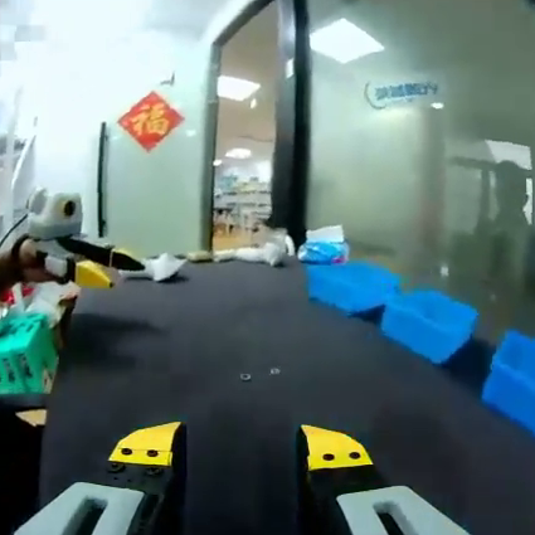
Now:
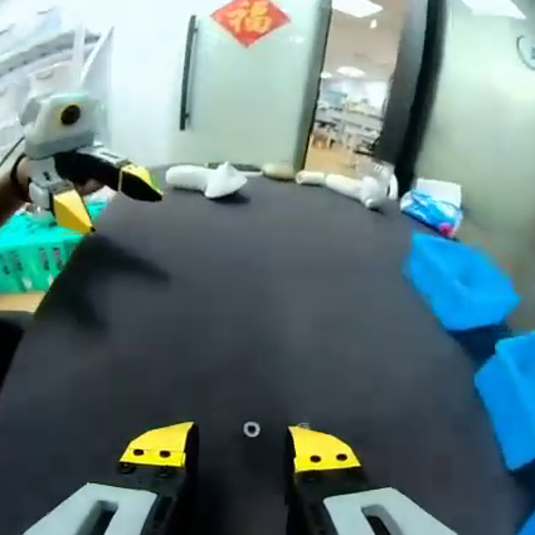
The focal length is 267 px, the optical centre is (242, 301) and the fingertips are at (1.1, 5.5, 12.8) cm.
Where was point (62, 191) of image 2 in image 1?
[80, 260]
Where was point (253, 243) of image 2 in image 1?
[201, 301]
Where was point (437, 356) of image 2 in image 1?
[348, 337]
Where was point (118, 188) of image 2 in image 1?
[109, 265]
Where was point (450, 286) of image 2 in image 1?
[343, 288]
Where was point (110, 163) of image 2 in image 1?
[99, 246]
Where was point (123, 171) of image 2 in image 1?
[113, 251]
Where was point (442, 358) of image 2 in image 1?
[351, 335]
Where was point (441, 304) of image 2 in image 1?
[340, 301]
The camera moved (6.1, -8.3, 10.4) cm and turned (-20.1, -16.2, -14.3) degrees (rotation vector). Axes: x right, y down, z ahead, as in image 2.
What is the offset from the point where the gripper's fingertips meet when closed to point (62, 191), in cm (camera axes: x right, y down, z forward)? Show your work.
In image 1: (80, 260)
Lens distortion: too large to triangulate
Estimated depth: about 16.9 cm
Right of the camera: about -14.8 cm
Down from the camera: about -9.0 cm
Offset = (right, down, depth) - fingertips = (-14.8, -9.0, 16.9) - (1.1, 5.5, 12.8) = (-15.9, -14.5, 4.1) cm
Between the fingers? no
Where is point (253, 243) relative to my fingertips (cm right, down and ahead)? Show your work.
In image 1: (201, 301)
Lens distortion: small
Without the rotation = (201, 301) rotated by (20.1, 16.2, 14.3) degrees = (291, 203)
Disparity in y = 203 - 243 = -40 px
Pixels from centre = 203 - 301 = -98 px
Depth = (focal length * move down - pixels from centre * move ahead) / disparity = (267 * (-8.3) - (-98) * 10.4) / (-40) = (-2216.1 - (-1019.2)) / (-40) = -1196.9 / (-40) = 29.9 cm
Right of the camera: about 1.3 cm
Down from the camera: about -6.7 cm
Offset = (right, down, depth) - fingertips = (1.3, -6.7, 29.9) - (1.1, 5.5, 12.8) = (0.2, -12.2, 17.1) cm
Between the fingers? no
